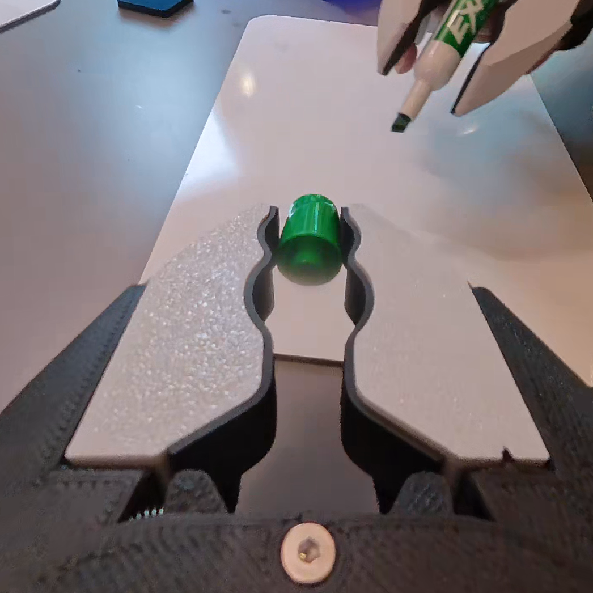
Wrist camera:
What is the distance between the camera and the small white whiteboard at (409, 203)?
24.3 centimeters.
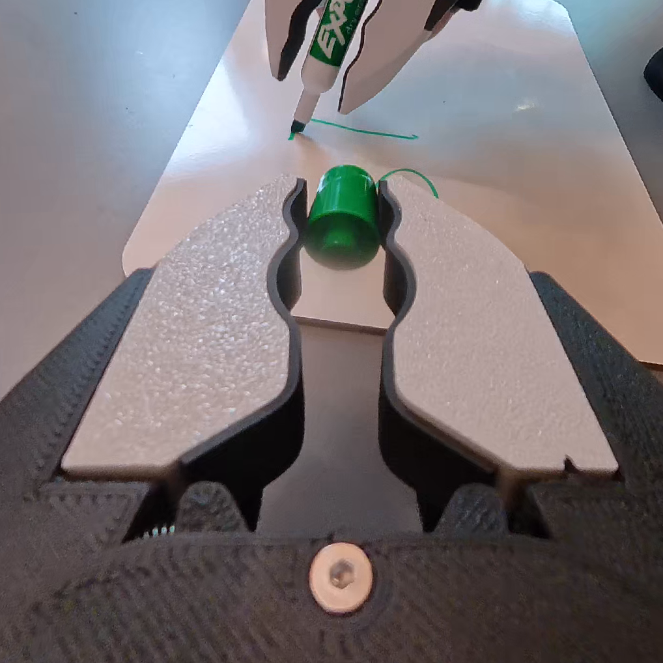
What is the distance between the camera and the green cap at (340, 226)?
11.6 centimeters.
